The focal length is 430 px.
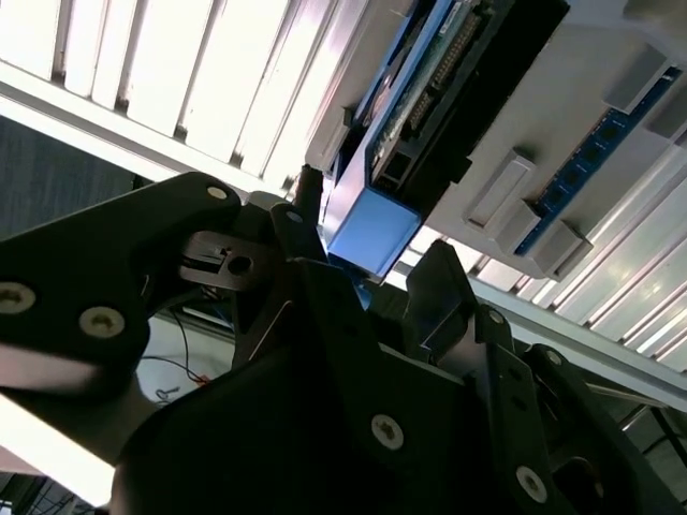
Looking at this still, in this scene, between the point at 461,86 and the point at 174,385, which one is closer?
the point at 461,86

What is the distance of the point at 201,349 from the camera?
4.079ft

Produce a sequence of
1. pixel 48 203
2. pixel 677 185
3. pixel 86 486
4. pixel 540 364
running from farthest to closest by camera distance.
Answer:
1. pixel 48 203
2. pixel 677 185
3. pixel 540 364
4. pixel 86 486

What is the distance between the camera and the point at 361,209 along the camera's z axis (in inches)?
5.43

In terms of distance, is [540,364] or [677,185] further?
[677,185]

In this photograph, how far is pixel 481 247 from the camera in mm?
309

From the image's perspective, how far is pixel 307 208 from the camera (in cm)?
12.5

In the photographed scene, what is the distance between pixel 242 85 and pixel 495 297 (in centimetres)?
24.5

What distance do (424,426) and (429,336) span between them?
0.160 feet

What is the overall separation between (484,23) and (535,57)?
0.017 metres

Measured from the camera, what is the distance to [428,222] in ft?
0.986

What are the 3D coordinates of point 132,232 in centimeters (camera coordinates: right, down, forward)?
(-4.0, -0.4, 8.2)

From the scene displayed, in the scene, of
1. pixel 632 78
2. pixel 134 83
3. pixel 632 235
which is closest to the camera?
pixel 632 78

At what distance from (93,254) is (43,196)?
131.7 centimetres

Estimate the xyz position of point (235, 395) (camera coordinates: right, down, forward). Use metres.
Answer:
(-0.016, 0.022, 0.066)

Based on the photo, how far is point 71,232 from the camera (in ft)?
0.246

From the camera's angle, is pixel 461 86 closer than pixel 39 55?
Yes

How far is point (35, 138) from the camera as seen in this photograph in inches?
41.25

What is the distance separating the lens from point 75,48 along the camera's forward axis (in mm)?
251

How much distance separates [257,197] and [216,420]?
0.231 ft

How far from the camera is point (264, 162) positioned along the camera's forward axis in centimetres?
28.8

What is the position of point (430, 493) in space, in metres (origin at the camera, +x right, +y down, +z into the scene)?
(0.014, 0.036, 0.064)
